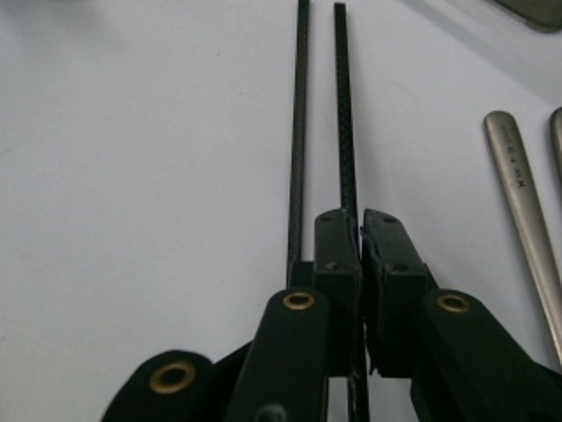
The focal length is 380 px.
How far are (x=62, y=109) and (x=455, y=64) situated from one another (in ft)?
0.61

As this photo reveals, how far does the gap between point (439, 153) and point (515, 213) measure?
0.04m

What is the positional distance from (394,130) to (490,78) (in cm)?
5.2

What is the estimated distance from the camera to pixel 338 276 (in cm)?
7.3

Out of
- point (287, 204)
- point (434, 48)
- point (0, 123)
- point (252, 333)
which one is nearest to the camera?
point (252, 333)

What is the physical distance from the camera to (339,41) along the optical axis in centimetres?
17.7

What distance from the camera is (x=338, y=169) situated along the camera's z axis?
0.493 feet

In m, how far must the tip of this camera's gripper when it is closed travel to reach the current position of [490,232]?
0.06

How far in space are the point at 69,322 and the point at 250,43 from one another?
0.482 ft

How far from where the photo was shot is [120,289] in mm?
142

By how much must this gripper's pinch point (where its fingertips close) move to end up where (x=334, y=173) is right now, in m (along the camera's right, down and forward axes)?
(0.002, -0.021, 0.039)

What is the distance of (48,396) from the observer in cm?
12.9

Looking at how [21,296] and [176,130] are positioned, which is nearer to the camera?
[21,296]

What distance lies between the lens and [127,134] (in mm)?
178

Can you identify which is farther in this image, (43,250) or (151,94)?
(151,94)

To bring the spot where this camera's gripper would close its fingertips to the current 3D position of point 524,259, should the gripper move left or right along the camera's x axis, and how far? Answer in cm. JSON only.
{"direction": "right", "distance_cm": 6.3}

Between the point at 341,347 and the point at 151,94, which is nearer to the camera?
the point at 341,347

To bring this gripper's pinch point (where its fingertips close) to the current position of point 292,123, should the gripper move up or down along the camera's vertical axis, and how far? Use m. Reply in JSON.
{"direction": "up", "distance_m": 0.044}

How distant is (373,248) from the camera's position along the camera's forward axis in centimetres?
8.3

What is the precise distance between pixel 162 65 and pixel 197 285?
11.8cm

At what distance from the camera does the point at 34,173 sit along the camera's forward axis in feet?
0.58

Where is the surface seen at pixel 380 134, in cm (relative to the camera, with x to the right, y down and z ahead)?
(4.1, -3.2, 15.5)

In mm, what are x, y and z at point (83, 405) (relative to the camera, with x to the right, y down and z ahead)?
(-62, 61, 125)

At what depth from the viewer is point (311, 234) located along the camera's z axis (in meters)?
0.13

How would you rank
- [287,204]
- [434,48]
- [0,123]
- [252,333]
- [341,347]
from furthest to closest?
[0,123] → [434,48] → [287,204] → [252,333] → [341,347]

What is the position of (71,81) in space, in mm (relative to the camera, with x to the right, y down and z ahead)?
(-105, -65, 201)

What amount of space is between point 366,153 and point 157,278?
0.09 m
